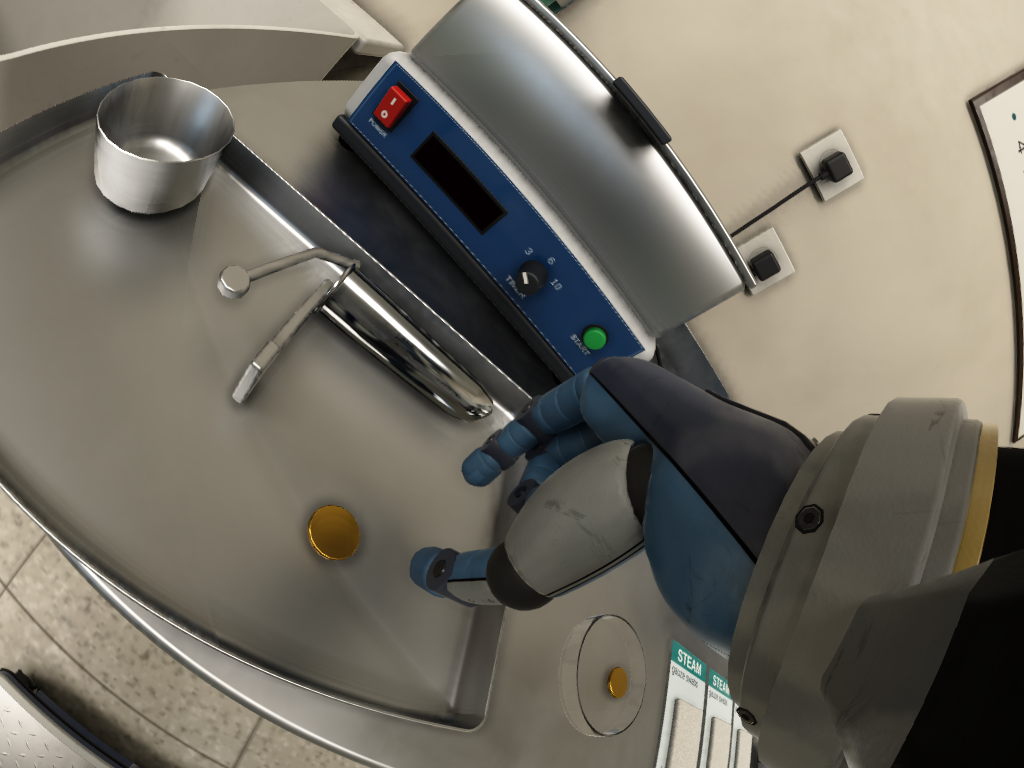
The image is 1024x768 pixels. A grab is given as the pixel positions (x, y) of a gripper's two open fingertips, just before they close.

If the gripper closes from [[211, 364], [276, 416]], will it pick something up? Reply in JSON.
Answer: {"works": true}

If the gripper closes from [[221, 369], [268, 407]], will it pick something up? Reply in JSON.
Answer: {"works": true}

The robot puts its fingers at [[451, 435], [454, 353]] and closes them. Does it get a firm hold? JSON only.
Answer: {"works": false, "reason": "off_balance"}

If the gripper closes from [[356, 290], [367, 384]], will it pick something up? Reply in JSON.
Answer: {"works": true}

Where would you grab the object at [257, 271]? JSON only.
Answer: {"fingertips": [[334, 270], [340, 371]]}

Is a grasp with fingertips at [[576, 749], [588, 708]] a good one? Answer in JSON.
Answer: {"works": true}

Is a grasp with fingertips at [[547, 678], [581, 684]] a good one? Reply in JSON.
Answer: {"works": true}

